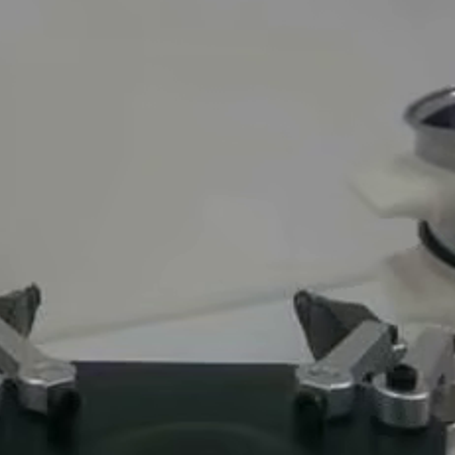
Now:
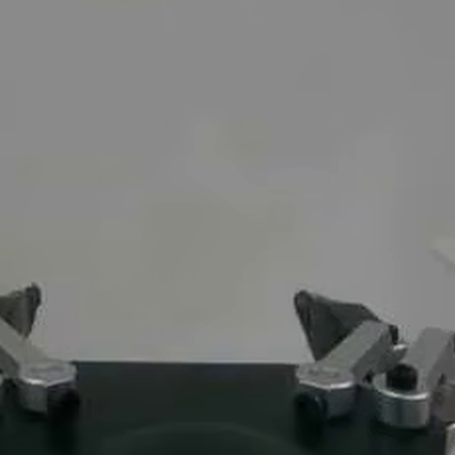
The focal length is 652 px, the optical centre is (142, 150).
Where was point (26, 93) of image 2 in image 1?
out of view
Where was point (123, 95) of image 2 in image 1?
[81, 33]
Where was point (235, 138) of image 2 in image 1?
[190, 78]
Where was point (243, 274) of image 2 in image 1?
[194, 210]
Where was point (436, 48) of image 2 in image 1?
out of view
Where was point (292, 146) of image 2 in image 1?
[245, 88]
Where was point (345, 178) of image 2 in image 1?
[295, 120]
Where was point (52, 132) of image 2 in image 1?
[11, 68]
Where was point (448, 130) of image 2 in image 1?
[395, 76]
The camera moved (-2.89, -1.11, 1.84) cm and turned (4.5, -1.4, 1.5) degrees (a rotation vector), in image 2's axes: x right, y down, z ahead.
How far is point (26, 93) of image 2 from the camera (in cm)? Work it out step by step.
Same point in image 1: out of view, so can't triangulate
Estimated depth: about 66.8 cm
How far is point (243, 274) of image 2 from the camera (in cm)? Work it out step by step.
Same point in image 1: (194, 210)
Lens distortion: small
With the camera's turn undone = (194, 210) rotated by (-4.5, 1.4, -1.5) degrees = (213, 261)
Shift in x = 213 - 243 = -30 px
Pixels from centre = 213 - 142 = 71 px
Depth = (focal length * move right - pixels from centre * move ahead) / shift = (652 * (-2.89) - 71 * 1.84) / (-30) = (-1884.28 - 130.64) / (-30) = -2014.92 / (-30) = 67.2 cm
